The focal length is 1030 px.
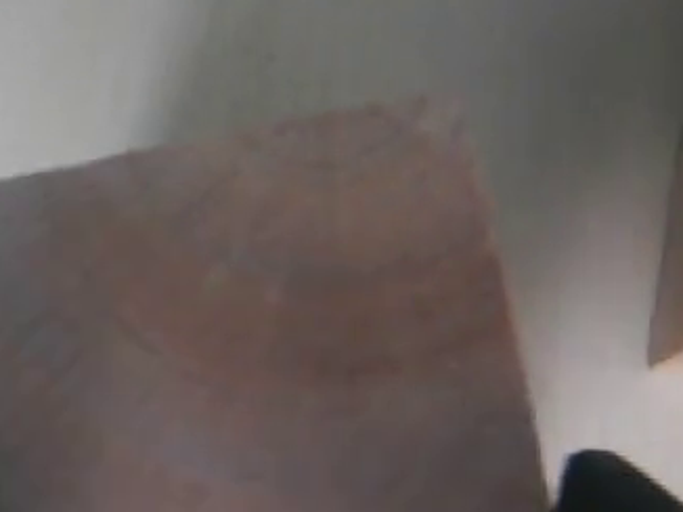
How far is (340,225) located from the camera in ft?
0.35

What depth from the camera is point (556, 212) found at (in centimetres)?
17.8

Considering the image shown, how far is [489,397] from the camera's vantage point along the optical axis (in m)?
0.10

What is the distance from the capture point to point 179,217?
0.11 m

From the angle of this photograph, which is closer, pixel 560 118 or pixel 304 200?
pixel 304 200

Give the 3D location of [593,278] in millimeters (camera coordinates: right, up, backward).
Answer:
(41, -4, -175)

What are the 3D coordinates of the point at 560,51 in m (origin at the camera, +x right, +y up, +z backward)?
(0.038, 0.036, -0.184)

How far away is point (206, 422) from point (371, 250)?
2.4 cm

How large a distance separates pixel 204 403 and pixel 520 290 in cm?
8.6

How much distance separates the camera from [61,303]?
0.341ft

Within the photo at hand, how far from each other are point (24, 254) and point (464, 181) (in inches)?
1.82

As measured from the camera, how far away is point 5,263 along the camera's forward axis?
105 millimetres

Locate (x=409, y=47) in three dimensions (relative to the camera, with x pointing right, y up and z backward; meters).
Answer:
(0.012, 0.037, -0.185)

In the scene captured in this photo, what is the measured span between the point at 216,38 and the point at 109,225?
90 millimetres

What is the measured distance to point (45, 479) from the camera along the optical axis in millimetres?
100

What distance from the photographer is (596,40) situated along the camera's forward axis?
18.4 centimetres

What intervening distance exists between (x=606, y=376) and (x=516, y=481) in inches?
2.99

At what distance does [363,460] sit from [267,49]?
105 mm

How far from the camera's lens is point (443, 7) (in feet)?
0.61

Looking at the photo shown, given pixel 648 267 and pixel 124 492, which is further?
pixel 648 267
